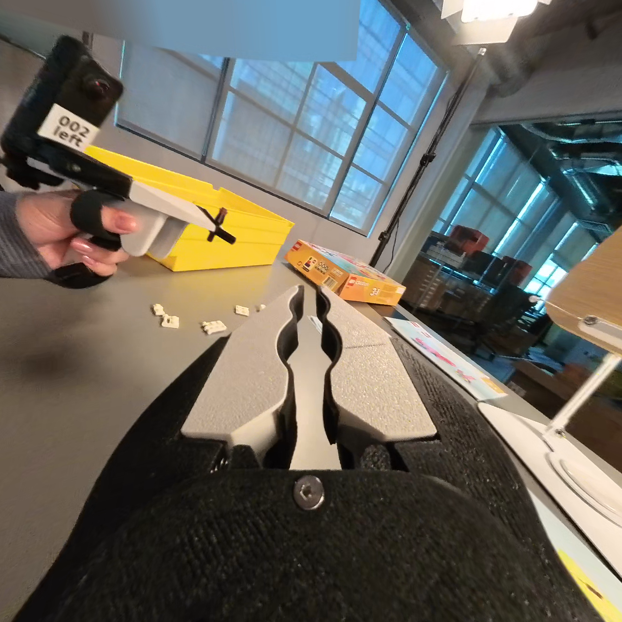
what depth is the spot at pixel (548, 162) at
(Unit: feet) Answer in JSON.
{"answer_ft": 13}
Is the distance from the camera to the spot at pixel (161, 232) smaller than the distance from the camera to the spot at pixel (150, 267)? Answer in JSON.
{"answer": true}
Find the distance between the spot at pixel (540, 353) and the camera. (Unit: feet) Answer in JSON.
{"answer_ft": 13}
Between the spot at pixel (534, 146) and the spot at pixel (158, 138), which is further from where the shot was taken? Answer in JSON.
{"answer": "spot at pixel (534, 146)"}
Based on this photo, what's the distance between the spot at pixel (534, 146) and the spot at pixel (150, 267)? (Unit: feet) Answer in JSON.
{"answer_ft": 18}
